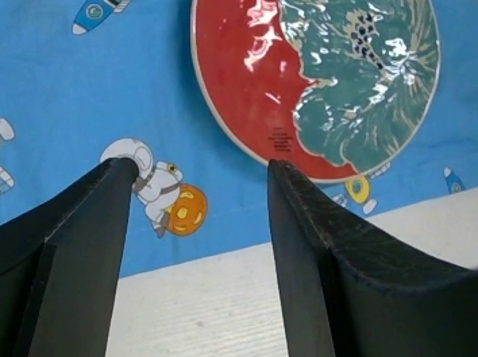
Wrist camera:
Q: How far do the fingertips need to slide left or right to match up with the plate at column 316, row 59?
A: 8.4 cm right to line up with the plate at column 316, row 59.
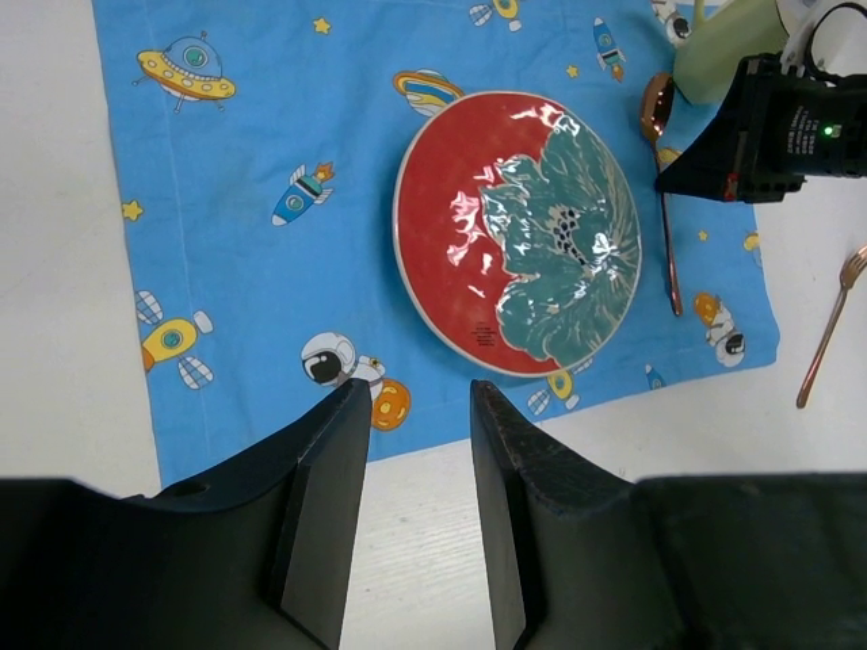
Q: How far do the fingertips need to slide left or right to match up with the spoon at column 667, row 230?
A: 21.3 cm right to line up with the spoon at column 667, row 230.
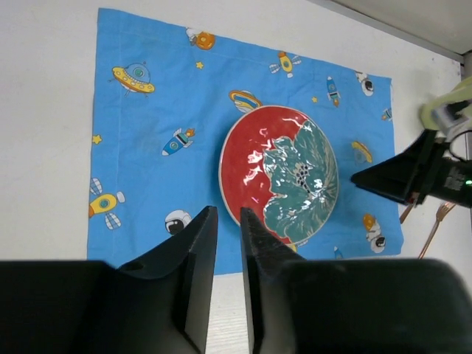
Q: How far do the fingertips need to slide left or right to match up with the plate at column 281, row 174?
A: 7.5 cm right to line up with the plate at column 281, row 174.
